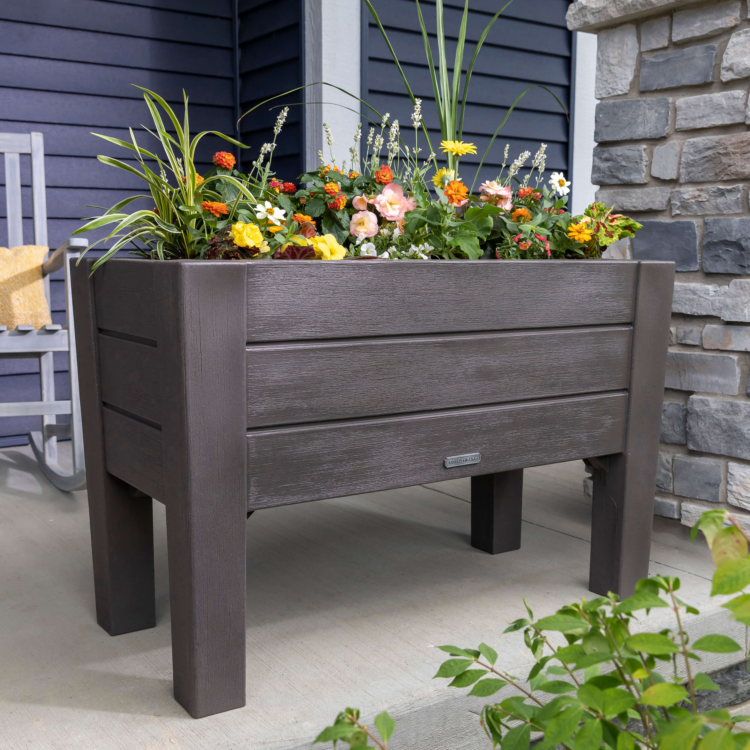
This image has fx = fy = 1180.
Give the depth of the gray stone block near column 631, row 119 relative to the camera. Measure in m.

That's 2.95 m.

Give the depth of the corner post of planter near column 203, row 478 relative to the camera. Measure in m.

That's 1.99 m.

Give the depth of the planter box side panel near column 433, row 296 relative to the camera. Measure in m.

That's 2.19 m.

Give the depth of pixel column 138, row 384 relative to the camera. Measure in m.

That's 2.13 m.

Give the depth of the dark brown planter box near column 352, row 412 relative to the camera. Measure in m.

That's 2.13 m.

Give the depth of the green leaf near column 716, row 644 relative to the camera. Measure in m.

That's 1.42 m.

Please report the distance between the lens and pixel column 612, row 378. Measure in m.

Somewhere near 2.45 m.

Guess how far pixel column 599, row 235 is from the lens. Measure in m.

About 2.47 m from the camera.

